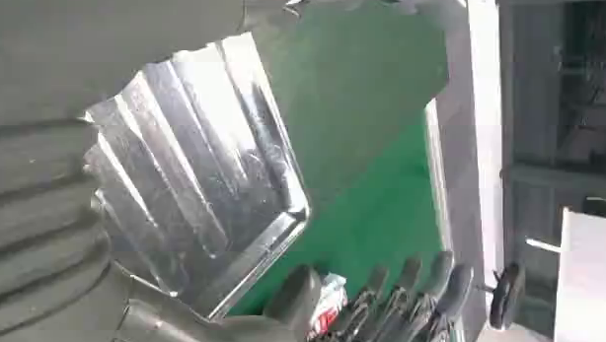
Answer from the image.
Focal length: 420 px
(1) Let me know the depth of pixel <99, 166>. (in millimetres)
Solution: Close to 239 mm.
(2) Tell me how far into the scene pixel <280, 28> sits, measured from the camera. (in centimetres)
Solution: It's about 38.3 cm away.
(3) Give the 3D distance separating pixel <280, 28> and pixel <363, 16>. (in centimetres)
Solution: Around 13.6 cm.
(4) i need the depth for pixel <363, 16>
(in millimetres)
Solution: About 475 mm.
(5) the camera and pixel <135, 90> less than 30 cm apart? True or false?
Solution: true
